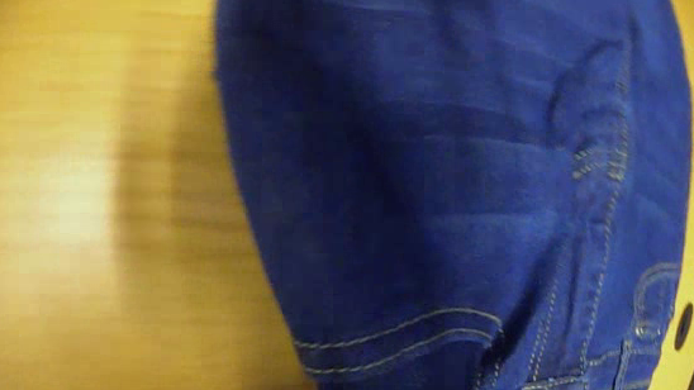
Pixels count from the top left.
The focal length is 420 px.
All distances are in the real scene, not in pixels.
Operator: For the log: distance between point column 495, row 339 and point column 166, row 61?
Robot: About 149 millimeters
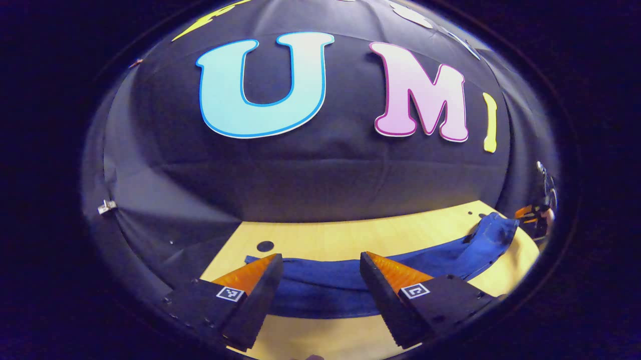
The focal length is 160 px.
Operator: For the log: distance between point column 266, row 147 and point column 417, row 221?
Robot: About 569 millimeters
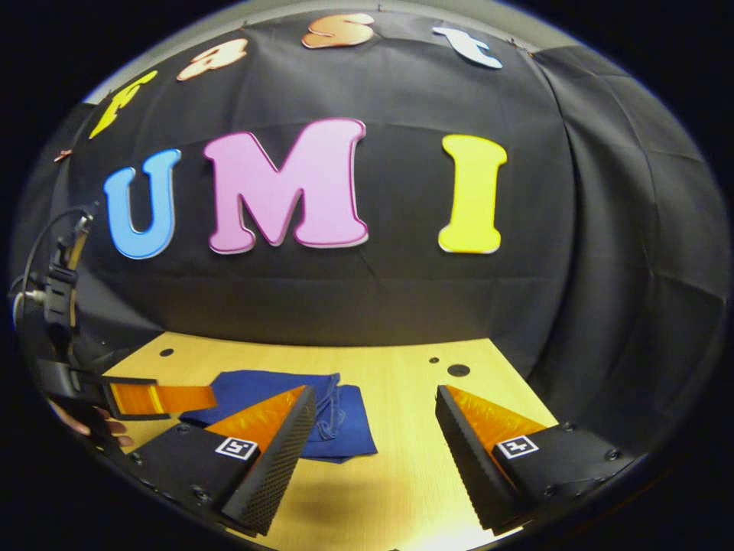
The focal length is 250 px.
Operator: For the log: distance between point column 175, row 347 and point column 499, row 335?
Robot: About 1012 millimeters
